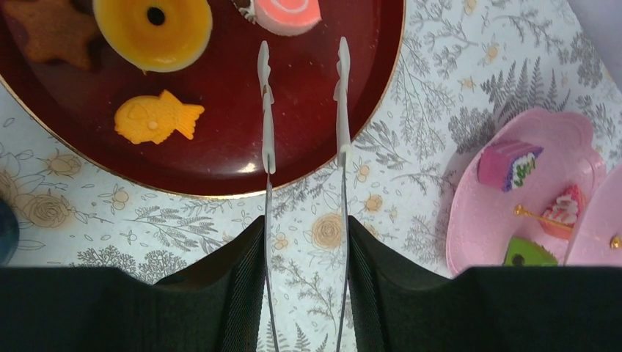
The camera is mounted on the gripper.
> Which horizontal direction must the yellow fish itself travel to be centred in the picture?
Right.
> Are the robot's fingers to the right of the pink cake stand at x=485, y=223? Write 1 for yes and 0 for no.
0
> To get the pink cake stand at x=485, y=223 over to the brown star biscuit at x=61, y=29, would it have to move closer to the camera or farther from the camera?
Closer.
